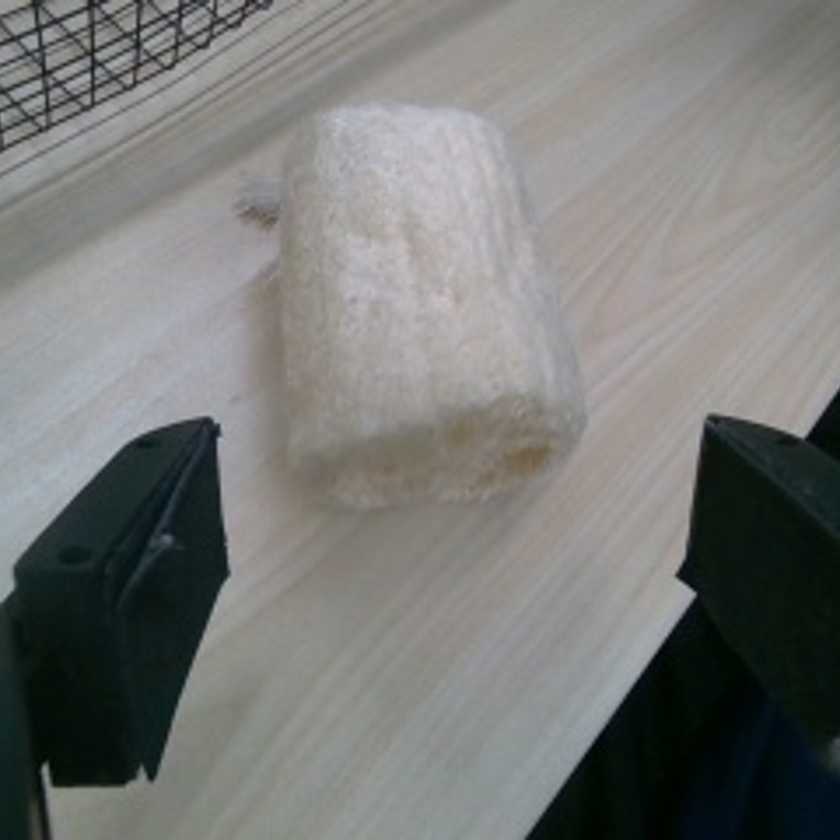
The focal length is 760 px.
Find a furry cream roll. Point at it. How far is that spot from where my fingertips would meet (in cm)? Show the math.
Where the fingertips would meet: at (450, 470), depth ~ 11.4 cm
Furry cream roll: at (428, 351), depth ~ 14.2 cm
Ahead = object depth - fingertip depth = 14.2 - 11.4 = 2.8 cm
Right of the fingertips ~ -0.2 cm
Down from the fingertips ~ -2.0 cm
Total distance = sqrt(ahead**2 + right**2 + down**2) = sqrt(2.8**2 + (-0.2)**2 + (-2.0)**2) = 3.4 cm
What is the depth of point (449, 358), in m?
0.14
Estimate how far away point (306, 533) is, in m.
0.19
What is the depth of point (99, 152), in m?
0.20
